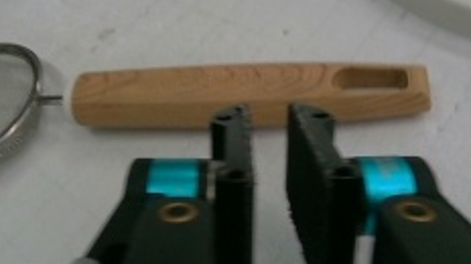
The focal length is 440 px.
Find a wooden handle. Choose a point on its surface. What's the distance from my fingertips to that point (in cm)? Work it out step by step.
Where the fingertips would meet: pixel (258, 150), depth ≈ 11.2 cm
Wooden handle: pixel (149, 98), depth ≈ 15.0 cm
Ahead = object depth - fingertip depth = 15.0 - 11.2 = 3.8 cm
Right of the fingertips ≈ -3.4 cm
Down from the fingertips ≈ -1.6 cm
Distance = √(ahead² + right² + down²) = √(3.8² + (-3.4)² + (-1.6)²) = 5.3 cm
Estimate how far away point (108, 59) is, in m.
0.192
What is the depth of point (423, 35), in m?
0.158
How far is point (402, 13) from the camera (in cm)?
16.6
